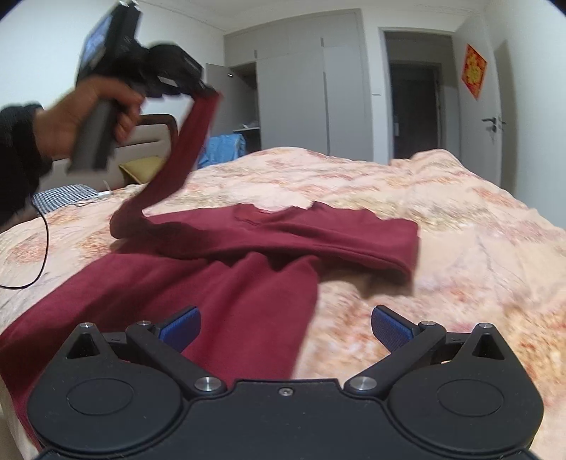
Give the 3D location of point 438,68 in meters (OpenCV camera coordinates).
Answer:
(2.341, -2.687, 2.906)

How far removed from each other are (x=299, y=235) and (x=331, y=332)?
18.7 centimetres

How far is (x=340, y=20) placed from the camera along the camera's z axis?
214.2 cm

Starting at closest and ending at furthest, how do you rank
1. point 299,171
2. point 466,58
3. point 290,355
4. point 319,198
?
point 290,355 < point 319,198 < point 299,171 < point 466,58

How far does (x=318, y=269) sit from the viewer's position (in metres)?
0.270

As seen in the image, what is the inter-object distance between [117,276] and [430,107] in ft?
15.132

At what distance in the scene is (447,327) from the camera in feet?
0.599

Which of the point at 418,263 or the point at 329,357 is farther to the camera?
the point at 418,263

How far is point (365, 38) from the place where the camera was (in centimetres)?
214.8

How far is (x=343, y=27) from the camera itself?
2.171m

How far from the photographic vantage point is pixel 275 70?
2.667m

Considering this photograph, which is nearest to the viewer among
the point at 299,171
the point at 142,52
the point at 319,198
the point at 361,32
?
the point at 142,52

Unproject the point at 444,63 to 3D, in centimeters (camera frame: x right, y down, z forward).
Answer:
(236.0, -267.8, 270.9)

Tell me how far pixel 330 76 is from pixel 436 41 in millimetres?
1475

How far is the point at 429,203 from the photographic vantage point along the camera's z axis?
50.2 centimetres

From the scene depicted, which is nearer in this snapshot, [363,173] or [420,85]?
[363,173]

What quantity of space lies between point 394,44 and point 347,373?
4.165 meters

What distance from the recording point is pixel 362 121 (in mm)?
2570

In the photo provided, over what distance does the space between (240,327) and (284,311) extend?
3.9 cm

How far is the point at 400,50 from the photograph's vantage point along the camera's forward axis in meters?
2.790

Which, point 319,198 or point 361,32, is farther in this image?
point 361,32

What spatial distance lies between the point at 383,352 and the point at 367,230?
21.2 cm

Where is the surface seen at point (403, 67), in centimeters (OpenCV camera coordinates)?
(184.9, -277.6, 320.5)
